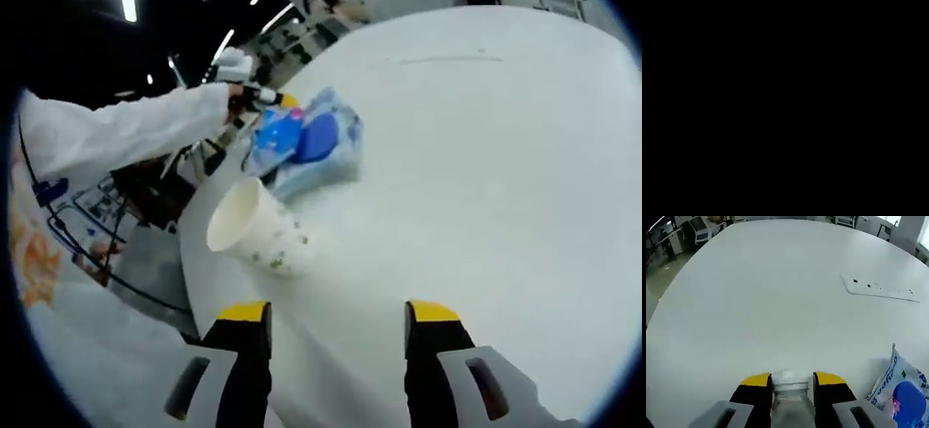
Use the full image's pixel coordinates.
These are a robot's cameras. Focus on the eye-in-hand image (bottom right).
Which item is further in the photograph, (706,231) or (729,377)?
(706,231)

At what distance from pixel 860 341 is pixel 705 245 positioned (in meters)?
0.57

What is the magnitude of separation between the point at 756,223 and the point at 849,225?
2.79 m

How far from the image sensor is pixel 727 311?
17.5cm

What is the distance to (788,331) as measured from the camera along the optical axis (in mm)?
160

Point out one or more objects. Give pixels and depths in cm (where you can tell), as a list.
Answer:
- clear plastic bottle (790, 414)
- blue-and-white packet (905, 399)
- flat white power strip (878, 289): 21.5 cm

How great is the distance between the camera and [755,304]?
0.18 meters

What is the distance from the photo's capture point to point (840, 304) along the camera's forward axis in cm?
18.6

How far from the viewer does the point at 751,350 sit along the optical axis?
0.14 metres

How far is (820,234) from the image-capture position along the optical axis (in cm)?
36.9

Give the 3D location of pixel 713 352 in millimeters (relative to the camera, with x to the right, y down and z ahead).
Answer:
(-97, 41, 140)

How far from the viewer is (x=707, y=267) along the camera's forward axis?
246 mm

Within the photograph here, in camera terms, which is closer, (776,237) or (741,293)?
(741,293)

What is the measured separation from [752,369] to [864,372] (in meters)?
0.14

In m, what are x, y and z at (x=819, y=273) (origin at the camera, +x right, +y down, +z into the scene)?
(0.062, -0.097, 0.228)

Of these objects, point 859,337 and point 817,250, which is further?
point 817,250

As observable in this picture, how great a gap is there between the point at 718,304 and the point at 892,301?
342 mm

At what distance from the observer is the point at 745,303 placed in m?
0.18
